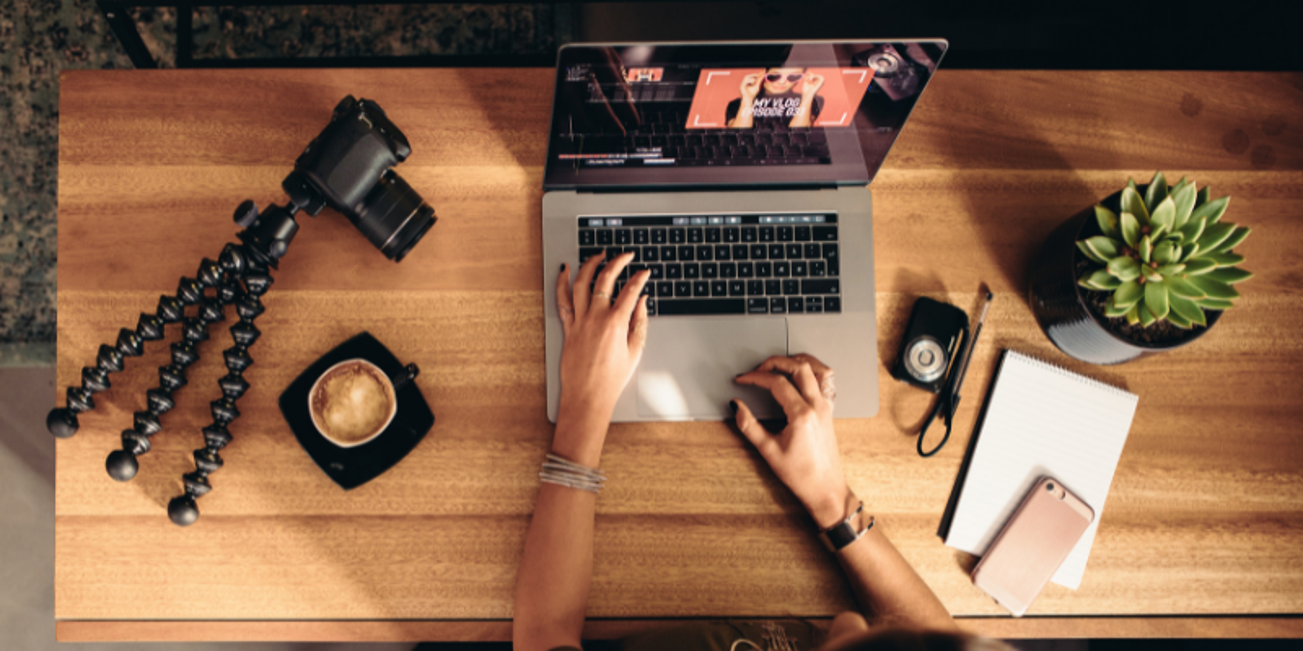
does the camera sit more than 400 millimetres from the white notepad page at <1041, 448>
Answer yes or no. yes
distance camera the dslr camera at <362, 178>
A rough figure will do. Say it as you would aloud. six hundred eighty-five millimetres
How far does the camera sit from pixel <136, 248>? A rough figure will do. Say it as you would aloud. seven hundred sixty-two millimetres
